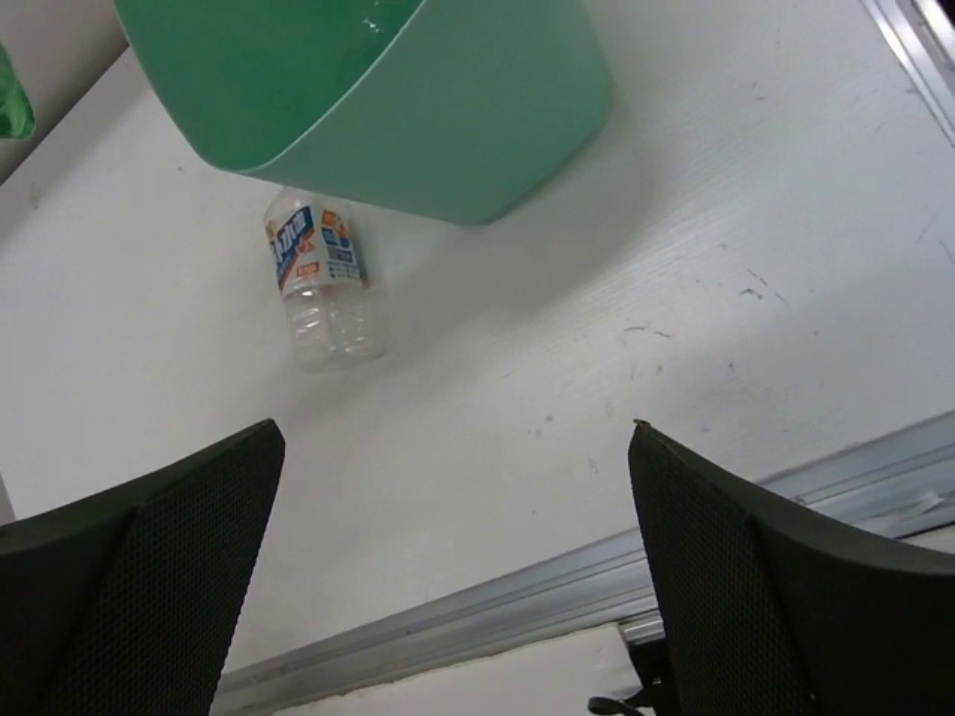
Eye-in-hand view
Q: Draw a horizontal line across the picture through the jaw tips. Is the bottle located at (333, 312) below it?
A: No.
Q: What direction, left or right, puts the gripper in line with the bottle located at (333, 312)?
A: Left for the bottle located at (333, 312).
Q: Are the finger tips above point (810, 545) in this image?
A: Yes.
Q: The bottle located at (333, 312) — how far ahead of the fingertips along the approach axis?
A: Something like 0.285m.
